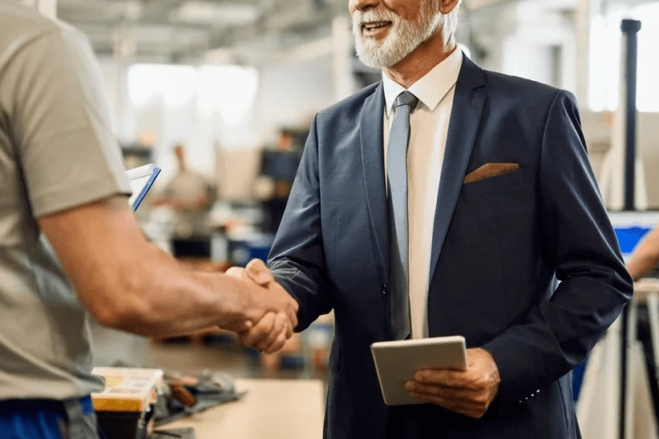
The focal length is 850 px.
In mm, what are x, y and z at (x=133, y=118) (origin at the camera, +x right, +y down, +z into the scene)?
(-4377, -2263, 18765)

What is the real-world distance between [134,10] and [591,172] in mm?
13578

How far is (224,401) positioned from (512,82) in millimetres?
1484

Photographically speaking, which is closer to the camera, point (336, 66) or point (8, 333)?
point (8, 333)

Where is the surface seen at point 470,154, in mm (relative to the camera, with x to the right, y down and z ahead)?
(271, -127, 1659)

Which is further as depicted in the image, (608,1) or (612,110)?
(608,1)

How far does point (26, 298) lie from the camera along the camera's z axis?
1.01m

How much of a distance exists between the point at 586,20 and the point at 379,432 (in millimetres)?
4201

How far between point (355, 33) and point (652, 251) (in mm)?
2398

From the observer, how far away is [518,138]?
1645mm

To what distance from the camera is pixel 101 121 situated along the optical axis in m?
1.00

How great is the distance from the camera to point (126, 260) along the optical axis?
988mm

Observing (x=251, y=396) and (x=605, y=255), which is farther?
(x=251, y=396)

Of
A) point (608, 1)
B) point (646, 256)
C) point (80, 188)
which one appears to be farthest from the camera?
point (608, 1)

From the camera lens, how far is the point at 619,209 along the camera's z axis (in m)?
3.97

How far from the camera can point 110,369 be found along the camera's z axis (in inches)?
93.7

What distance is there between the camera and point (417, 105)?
1.80m

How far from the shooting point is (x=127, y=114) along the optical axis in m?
18.4

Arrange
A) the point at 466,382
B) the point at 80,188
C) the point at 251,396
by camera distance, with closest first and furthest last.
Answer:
the point at 80,188 → the point at 466,382 → the point at 251,396

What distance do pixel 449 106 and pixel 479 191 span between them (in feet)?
0.78

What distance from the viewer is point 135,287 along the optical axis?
998mm

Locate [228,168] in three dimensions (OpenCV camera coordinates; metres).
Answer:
(-1.30, -0.65, 10.82)
